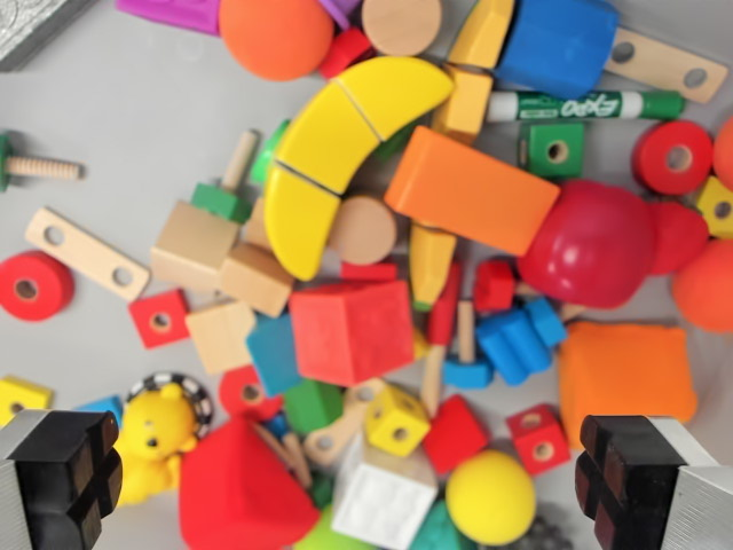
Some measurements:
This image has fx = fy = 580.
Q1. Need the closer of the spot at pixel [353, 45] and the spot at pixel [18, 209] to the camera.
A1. The spot at pixel [353, 45], by the look of it.

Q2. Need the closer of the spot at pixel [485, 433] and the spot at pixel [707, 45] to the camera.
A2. The spot at pixel [707, 45], by the look of it.

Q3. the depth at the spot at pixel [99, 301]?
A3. Roughly 0.399 m from the viewpoint.

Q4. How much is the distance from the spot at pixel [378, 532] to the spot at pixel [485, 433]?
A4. About 0.104 m apart.

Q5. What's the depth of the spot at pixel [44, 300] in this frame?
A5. The spot at pixel [44, 300] sits about 0.384 m away.

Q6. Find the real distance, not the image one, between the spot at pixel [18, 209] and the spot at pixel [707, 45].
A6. ~0.444 m

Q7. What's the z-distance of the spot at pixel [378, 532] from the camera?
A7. Maybe 0.393 m.

